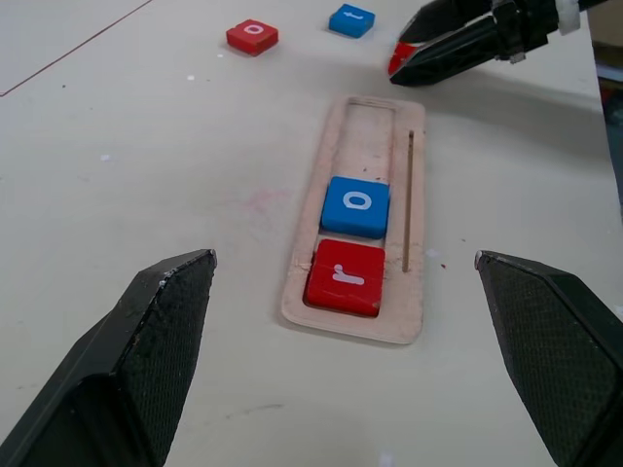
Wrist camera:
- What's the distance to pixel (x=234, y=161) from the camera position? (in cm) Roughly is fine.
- 21 cm
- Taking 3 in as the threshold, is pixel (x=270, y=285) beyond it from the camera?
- Yes
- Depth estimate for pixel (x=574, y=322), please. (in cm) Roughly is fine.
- 7 cm
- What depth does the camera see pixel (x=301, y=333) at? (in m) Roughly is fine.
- 0.16 m
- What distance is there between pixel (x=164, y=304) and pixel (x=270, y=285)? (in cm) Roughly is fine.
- 10 cm
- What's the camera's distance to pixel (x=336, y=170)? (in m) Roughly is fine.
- 0.21 m
